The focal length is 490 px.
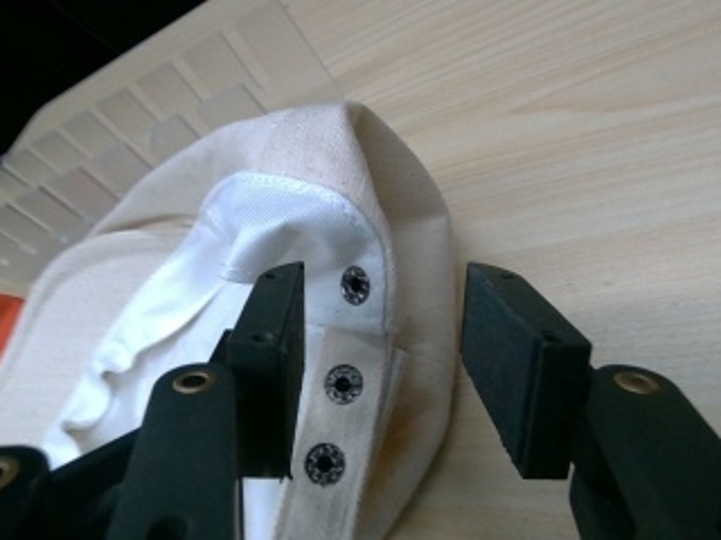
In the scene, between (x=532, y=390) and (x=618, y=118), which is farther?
(x=618, y=118)

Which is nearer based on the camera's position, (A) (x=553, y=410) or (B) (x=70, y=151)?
(A) (x=553, y=410)

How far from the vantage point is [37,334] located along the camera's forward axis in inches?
9.89

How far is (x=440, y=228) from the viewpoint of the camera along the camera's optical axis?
0.518 ft

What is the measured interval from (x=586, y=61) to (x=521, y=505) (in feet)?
0.556

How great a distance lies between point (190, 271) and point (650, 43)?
8.30 inches

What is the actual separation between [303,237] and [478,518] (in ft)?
0.297

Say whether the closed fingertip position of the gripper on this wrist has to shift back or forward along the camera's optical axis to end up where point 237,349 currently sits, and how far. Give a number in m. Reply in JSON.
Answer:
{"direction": "back", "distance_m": 0.041}

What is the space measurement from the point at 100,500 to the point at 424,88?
22.8 cm

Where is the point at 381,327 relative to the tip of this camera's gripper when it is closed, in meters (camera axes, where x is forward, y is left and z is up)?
(0.014, -0.001, -0.008)

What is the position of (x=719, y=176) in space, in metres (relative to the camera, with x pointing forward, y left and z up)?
(0.151, -0.108, 0.028)

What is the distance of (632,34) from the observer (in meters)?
0.196

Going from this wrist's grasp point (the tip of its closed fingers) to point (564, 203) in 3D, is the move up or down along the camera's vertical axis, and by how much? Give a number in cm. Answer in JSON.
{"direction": "up", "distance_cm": 2.9}

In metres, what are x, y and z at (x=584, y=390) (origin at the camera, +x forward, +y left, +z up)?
(0.072, -0.032, -0.017)

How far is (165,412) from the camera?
0.062m

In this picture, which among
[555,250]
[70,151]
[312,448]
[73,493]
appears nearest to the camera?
[73,493]

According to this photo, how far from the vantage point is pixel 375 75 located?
27.3cm

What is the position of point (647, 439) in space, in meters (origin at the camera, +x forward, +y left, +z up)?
(0.059, -0.034, -0.020)

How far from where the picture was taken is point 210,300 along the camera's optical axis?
8.86 inches

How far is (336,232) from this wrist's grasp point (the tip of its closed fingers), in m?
0.019

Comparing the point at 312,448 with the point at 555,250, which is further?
the point at 555,250

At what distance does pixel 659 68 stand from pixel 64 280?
28.5cm

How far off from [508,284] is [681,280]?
8.1cm

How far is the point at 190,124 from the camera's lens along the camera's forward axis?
22.1cm

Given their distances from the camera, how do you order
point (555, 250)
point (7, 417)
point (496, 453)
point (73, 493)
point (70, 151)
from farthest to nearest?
point (70, 151) > point (7, 417) > point (555, 250) > point (496, 453) > point (73, 493)

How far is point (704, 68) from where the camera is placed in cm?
17.2

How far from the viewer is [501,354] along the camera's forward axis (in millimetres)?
83
